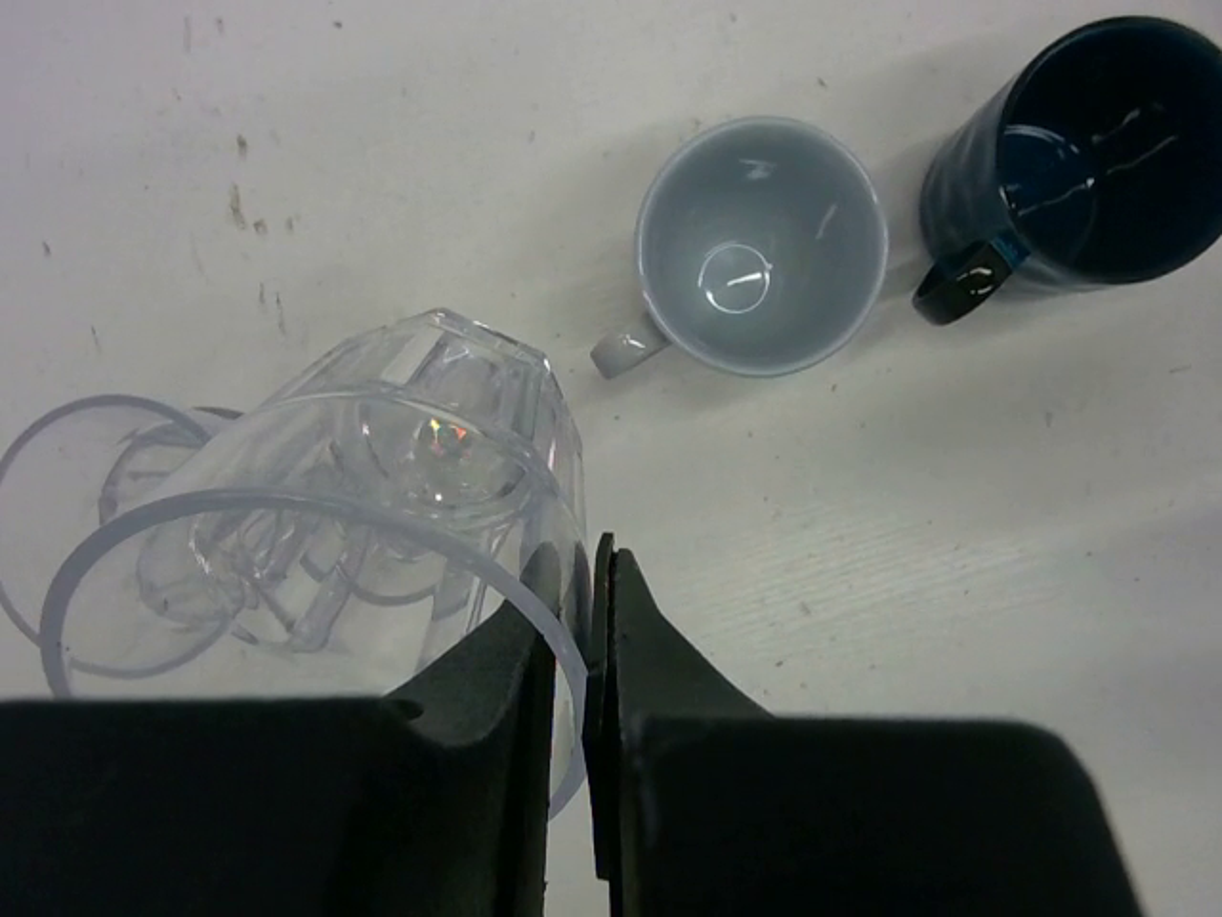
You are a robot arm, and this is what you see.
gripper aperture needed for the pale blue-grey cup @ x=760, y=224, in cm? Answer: The pale blue-grey cup @ x=760, y=224: about 8.3 cm.
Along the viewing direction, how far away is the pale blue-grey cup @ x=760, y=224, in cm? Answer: 29.9 cm from the camera.
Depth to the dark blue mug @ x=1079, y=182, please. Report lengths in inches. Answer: The camera is 12.6 in from the dark blue mug @ x=1079, y=182.
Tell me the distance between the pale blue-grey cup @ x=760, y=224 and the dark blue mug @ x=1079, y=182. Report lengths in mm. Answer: I get 147 mm.
